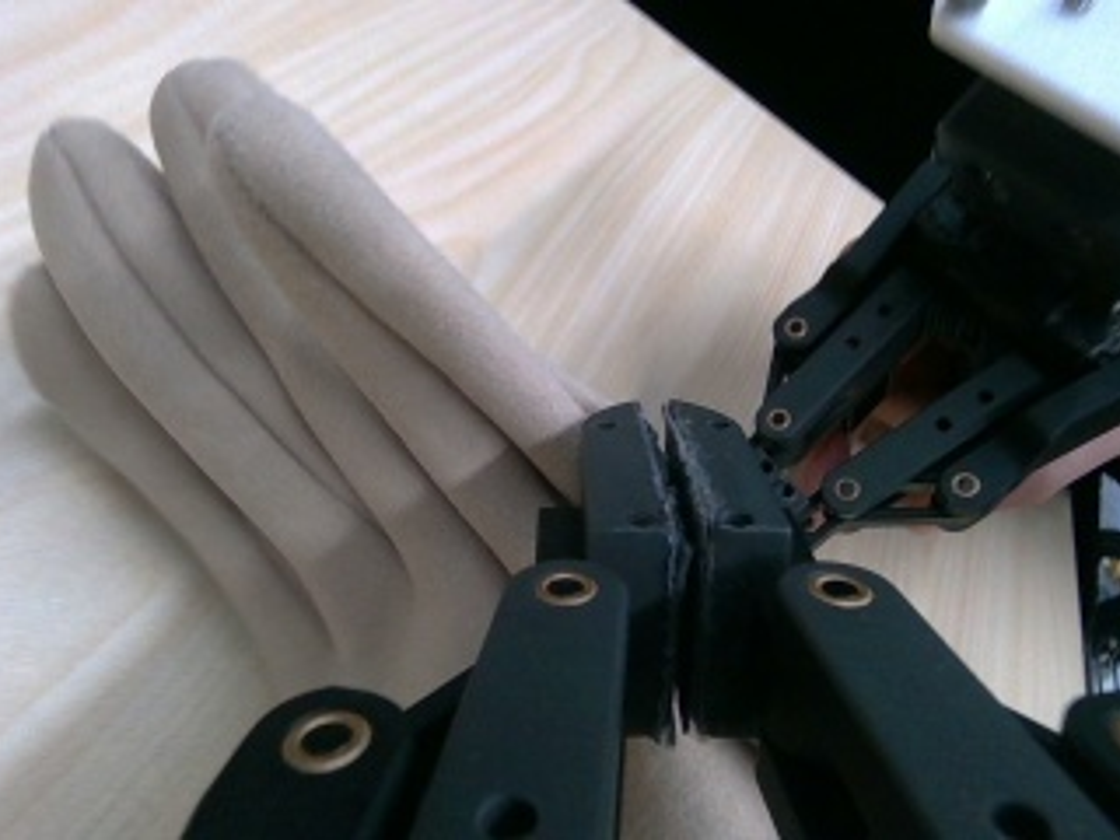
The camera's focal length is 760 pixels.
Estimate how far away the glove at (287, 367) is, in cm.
13.1
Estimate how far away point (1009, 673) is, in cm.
23.1
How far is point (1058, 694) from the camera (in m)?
0.237
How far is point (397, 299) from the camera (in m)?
0.118
